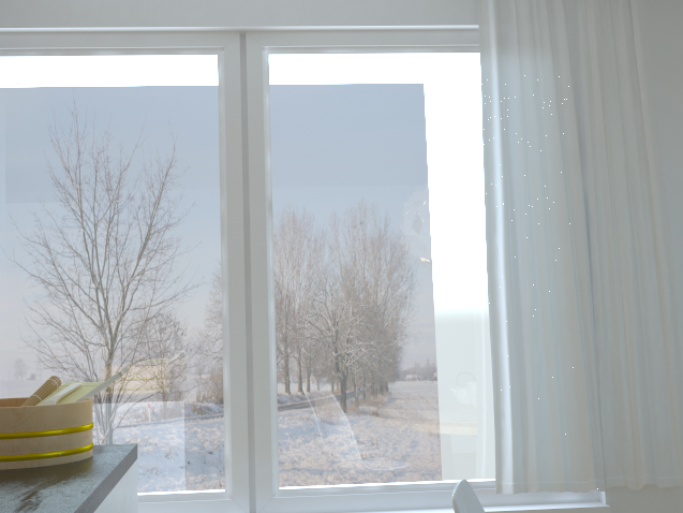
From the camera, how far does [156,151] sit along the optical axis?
3.78 metres

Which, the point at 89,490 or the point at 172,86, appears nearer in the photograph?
the point at 89,490

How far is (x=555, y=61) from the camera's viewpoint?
12.6ft

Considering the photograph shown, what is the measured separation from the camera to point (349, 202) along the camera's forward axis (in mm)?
3849

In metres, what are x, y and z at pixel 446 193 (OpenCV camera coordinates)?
(0.43, -0.26, 3.90)

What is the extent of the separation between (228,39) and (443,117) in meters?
0.94

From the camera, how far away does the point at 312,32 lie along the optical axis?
386 centimetres

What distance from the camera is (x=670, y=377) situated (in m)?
3.76

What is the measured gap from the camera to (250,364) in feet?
12.4

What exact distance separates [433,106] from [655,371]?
1362mm

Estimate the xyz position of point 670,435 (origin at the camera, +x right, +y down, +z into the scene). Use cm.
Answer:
(126, 68, 374)

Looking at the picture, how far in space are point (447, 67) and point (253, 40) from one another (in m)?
0.81

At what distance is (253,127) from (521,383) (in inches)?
57.3

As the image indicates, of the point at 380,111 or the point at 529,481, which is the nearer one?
the point at 529,481

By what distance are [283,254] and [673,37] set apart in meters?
1.85

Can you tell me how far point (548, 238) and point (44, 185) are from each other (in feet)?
6.56

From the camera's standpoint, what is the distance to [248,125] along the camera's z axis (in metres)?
3.80

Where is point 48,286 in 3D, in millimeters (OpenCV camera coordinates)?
(-1150, 116, 3694)

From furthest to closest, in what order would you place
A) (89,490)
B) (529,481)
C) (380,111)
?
(380,111), (529,481), (89,490)

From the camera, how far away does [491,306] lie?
148 inches

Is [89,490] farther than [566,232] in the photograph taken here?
No

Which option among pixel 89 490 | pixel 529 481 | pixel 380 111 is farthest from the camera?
pixel 380 111

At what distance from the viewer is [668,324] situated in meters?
3.77
